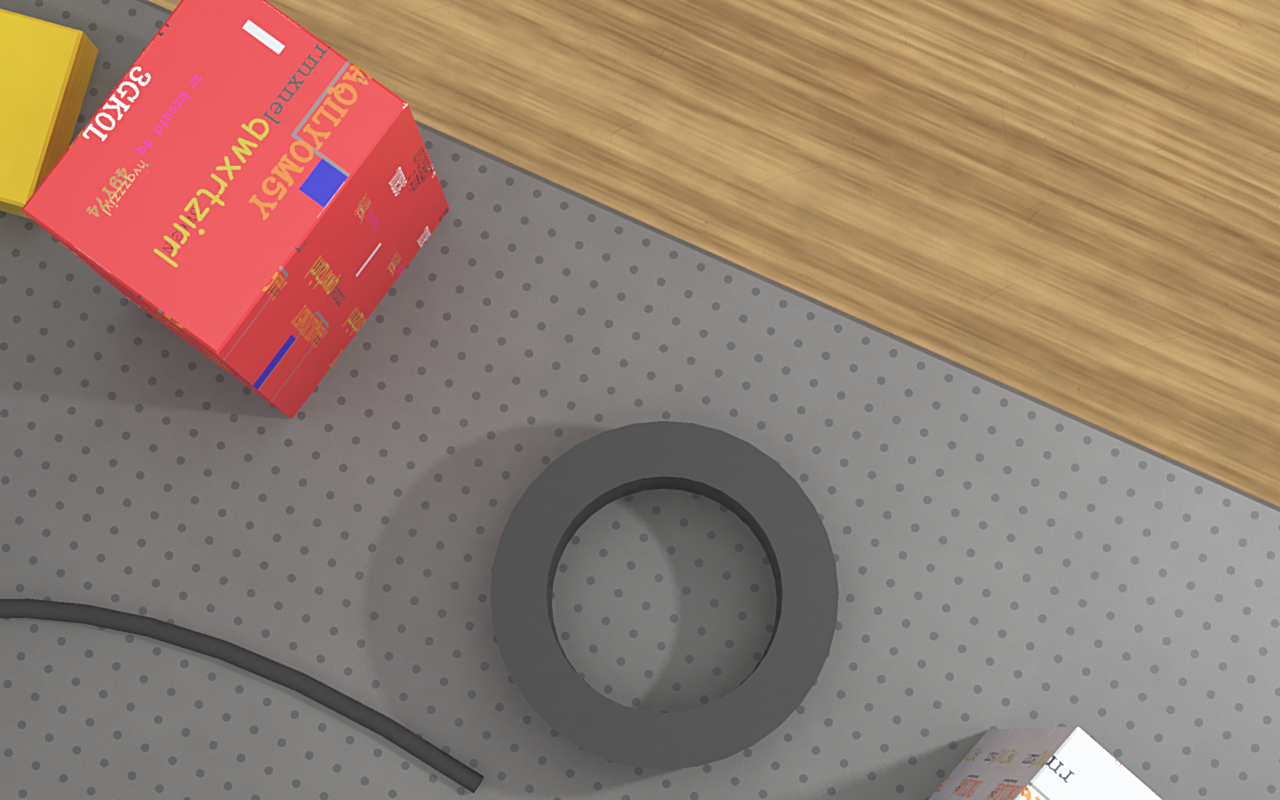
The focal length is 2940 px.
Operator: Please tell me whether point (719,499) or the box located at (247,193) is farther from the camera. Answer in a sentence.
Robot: I'd go with point (719,499).
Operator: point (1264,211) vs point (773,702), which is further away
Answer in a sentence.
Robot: The farther one is point (1264,211).
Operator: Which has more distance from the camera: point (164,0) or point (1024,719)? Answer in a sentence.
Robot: Point (164,0) is the more distant one.
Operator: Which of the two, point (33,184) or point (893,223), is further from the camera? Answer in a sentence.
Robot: Point (893,223) is the farther one.
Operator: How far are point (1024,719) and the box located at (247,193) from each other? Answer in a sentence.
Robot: It comes to 329 millimetres.
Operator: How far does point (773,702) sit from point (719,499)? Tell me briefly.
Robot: 78 millimetres
